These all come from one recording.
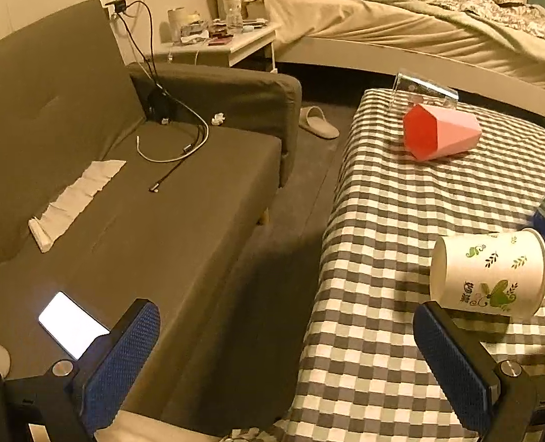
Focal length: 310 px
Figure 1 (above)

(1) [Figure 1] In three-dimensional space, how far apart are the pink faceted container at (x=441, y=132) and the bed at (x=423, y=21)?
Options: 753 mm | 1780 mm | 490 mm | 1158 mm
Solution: 1158 mm
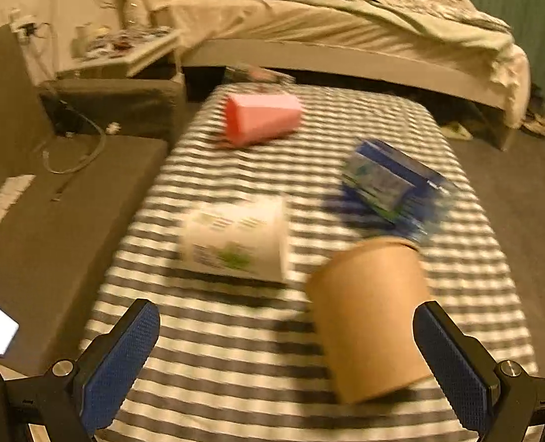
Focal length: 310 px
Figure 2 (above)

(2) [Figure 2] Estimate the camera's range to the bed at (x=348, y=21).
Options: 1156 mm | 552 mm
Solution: 1156 mm
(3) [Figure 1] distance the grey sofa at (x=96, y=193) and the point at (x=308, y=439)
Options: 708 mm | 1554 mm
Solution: 708 mm
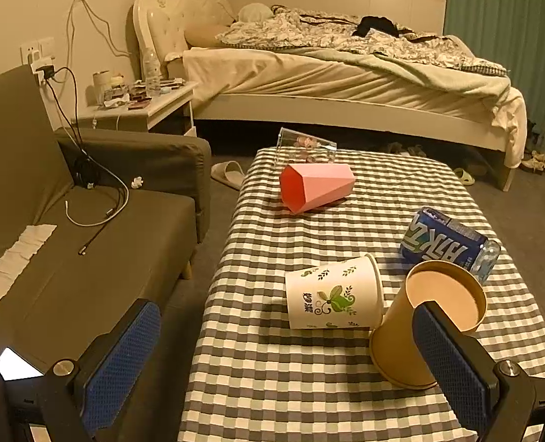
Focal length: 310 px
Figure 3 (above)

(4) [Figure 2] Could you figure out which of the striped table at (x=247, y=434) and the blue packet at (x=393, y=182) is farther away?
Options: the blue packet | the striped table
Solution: the blue packet
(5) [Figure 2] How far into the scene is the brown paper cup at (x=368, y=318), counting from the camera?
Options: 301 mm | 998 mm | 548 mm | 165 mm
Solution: 165 mm
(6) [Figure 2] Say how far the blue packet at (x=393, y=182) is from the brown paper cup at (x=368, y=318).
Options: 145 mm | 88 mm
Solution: 145 mm
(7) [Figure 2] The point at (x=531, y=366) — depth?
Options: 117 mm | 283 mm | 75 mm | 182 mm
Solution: 182 mm
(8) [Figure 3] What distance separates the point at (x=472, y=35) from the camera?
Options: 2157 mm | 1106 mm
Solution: 2157 mm
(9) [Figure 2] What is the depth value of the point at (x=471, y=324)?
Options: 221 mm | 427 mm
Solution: 221 mm
